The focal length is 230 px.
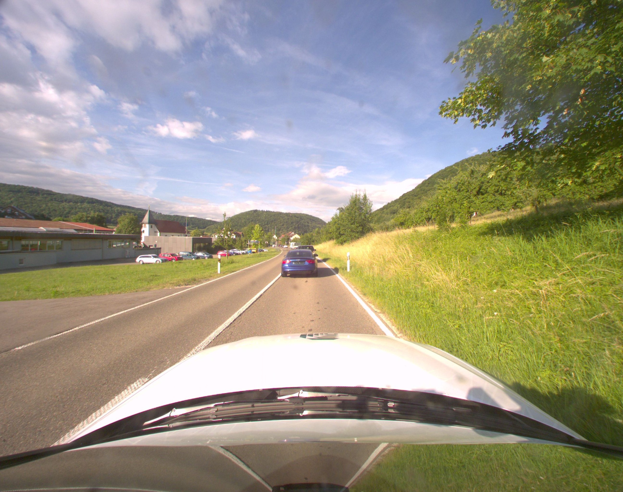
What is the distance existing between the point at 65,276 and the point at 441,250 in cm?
2936

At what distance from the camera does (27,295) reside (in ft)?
36.5

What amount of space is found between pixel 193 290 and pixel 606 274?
10.4 metres

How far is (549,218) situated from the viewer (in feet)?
25.9

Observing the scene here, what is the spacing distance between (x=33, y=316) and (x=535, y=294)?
1139 cm

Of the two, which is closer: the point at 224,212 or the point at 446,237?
the point at 446,237

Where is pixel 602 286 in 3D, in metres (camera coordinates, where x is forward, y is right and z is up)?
(3.93, 4.83, -0.70)

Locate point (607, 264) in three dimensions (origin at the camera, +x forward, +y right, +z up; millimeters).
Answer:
(4471, 5599, -380)

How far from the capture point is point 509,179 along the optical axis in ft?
20.0

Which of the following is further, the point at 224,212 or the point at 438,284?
the point at 224,212

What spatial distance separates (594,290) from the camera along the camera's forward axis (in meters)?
3.99

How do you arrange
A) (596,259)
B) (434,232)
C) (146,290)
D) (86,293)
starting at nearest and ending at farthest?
(596,259)
(146,290)
(86,293)
(434,232)

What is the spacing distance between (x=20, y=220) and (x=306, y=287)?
254 feet

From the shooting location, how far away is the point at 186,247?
219ft

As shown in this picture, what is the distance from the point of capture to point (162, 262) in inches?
1355

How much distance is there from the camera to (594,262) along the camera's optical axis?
4.34 metres

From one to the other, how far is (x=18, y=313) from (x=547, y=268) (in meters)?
13.4

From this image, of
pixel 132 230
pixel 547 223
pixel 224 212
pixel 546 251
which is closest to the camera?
pixel 546 251

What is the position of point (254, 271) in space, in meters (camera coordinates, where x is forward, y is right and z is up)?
(14.43, -3.79, -1.65)

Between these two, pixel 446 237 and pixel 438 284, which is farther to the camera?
pixel 446 237

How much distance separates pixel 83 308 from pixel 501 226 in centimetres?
1489

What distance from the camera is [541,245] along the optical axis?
20.2ft

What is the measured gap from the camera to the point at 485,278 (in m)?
5.94
